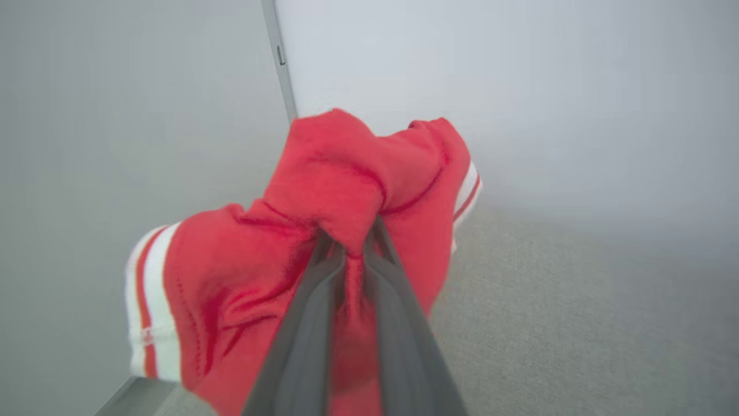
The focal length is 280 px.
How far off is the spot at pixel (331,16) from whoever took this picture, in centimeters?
Approximately 49.4 cm.
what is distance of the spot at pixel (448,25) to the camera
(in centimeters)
Somewhere near 41.4 cm.
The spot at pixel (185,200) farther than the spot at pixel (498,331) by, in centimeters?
Around 20.9 cm, I think.
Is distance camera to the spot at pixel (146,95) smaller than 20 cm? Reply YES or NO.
NO
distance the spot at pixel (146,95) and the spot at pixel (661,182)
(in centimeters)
Close to 73.8 cm.
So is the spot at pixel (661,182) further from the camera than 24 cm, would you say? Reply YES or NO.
YES
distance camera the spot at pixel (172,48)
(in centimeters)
Somewhere near 37.9 cm.
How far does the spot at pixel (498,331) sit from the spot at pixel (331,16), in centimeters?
My estimate is 53.9 cm.
